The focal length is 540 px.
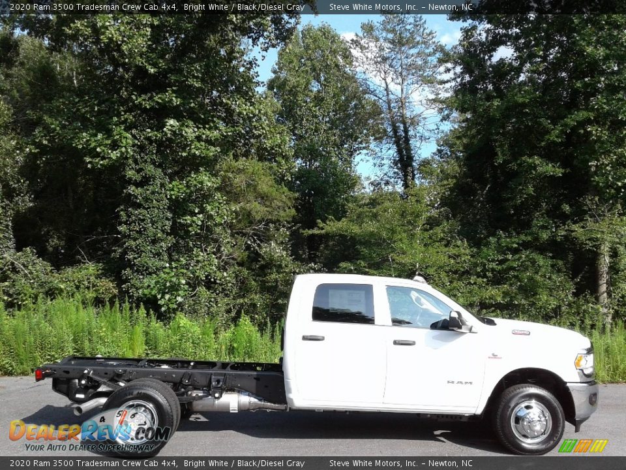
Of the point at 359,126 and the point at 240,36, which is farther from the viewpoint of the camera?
the point at 359,126

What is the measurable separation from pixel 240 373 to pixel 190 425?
3.85ft

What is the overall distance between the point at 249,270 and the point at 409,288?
14607mm

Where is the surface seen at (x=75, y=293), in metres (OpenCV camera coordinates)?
(-6.93, 1.70, 15.69)

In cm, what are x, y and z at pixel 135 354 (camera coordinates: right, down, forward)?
(-340, 228, 1030)

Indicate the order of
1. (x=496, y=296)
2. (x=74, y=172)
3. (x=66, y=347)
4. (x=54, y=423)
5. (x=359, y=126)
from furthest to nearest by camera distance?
1. (x=359, y=126)
2. (x=74, y=172)
3. (x=496, y=296)
4. (x=66, y=347)
5. (x=54, y=423)

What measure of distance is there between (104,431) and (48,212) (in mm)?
17543

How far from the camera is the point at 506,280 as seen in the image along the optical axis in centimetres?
1644

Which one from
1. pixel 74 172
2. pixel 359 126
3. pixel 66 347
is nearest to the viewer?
pixel 66 347

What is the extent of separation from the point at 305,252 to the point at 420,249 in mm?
15475

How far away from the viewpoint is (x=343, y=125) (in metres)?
32.6

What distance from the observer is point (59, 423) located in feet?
22.5

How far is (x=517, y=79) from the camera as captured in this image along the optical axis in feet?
60.0

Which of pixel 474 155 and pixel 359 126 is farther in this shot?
pixel 359 126

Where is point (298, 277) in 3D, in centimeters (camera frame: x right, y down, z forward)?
(-18, 51, 646)

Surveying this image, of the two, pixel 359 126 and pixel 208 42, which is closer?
pixel 208 42

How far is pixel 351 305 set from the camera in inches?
245

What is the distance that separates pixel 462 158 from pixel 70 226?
15.9 meters

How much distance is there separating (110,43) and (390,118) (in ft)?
59.3

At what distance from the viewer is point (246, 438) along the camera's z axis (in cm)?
634

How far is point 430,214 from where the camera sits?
16.4 m

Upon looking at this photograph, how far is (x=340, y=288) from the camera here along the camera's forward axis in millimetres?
6289

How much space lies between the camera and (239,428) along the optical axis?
267 inches
